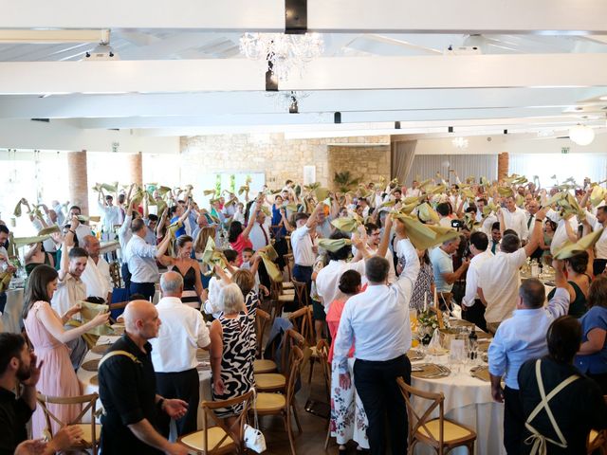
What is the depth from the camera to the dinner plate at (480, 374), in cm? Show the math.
Edges: (470, 372), (489, 372)
Real size across the line of sight ≈ 13.5 cm
Apparent size = 489 - 470 = 19 px
Focal length ≈ 620 px
Distance = focal length × real size / apparent size = 620 × 13.5 / 19 = 440.5 cm
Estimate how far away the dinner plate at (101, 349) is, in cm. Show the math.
Edges: (90, 349), (110, 348)
Real size across the line of sight ≈ 16.4 cm
Apparent size = √((110 - 90)² + (349 - 348)²) = 20 px
Distance = focal length × real size / apparent size = 620 × 16.4 / 20 = 508.4 cm
